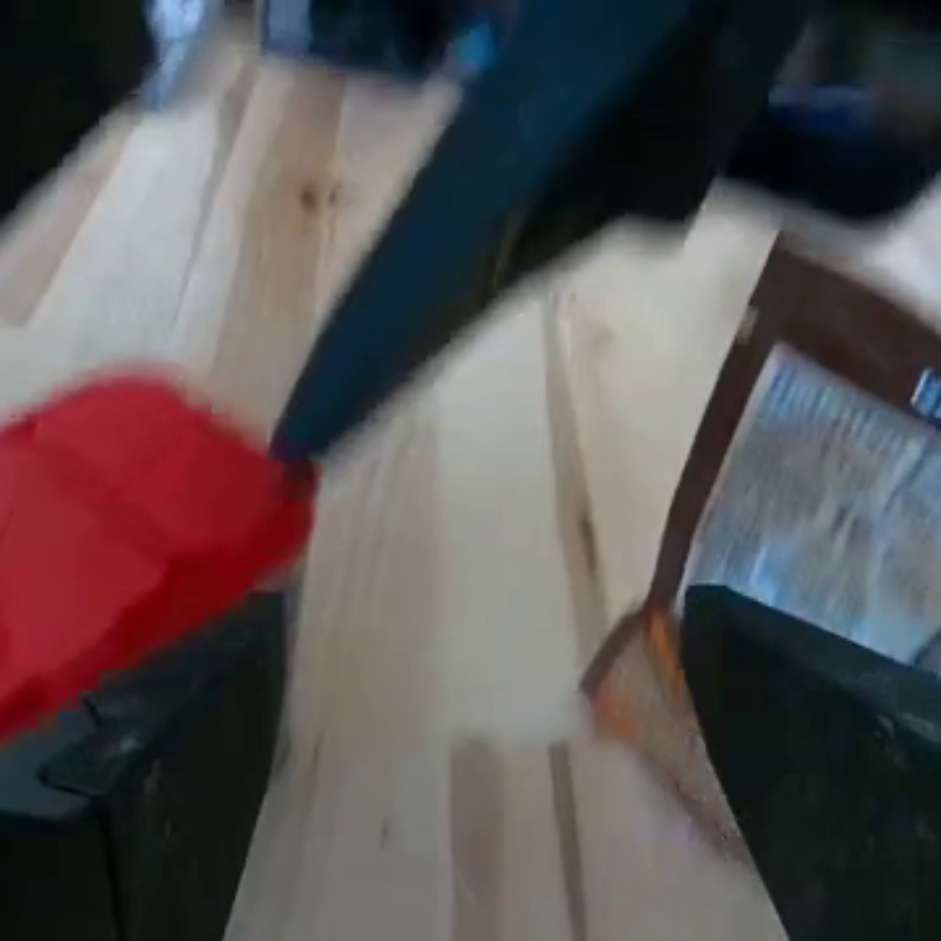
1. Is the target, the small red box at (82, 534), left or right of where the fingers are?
left
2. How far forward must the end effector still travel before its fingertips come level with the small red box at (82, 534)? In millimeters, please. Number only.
6
